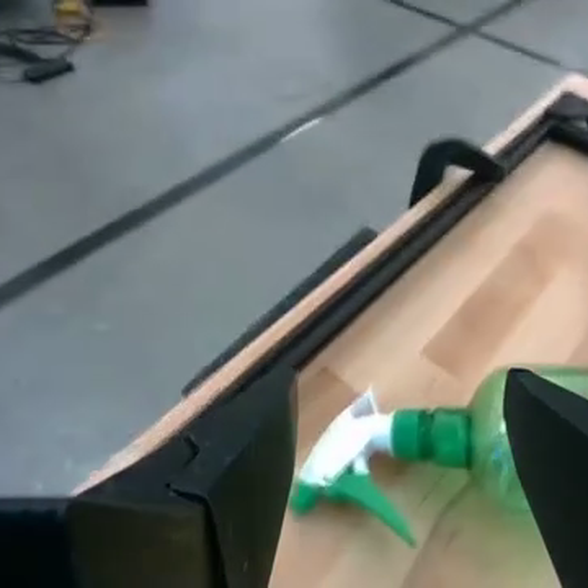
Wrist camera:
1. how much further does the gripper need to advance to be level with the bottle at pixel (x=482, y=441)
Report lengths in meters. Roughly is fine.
Roughly 0.14 m ahead of the tips.
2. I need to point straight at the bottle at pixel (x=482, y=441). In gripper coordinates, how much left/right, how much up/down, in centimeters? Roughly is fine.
Shift 6 cm right and 11 cm down.
